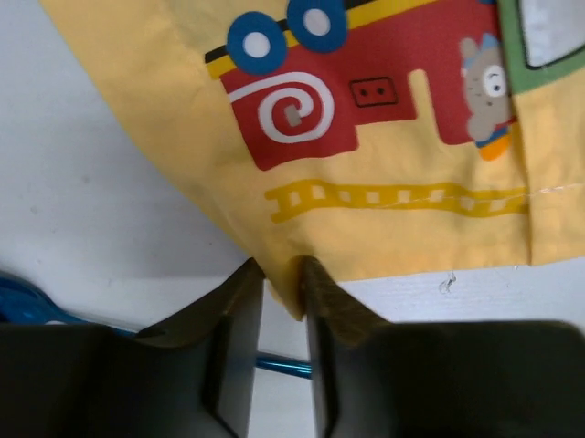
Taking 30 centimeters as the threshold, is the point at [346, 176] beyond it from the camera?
No
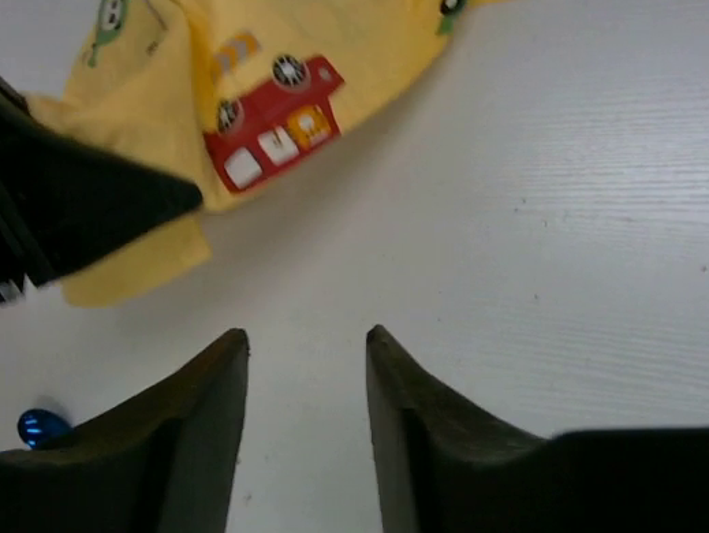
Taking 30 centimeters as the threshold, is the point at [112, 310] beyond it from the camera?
Yes
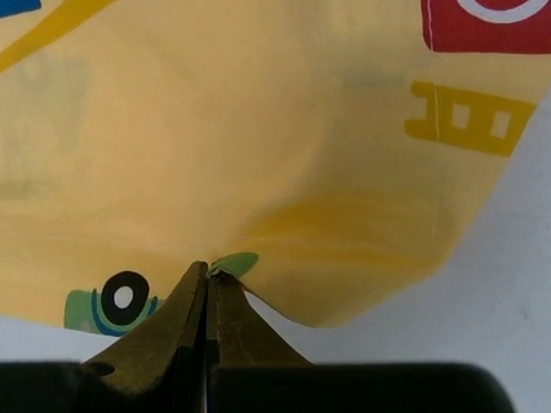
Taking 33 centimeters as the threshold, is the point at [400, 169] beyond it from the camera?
No
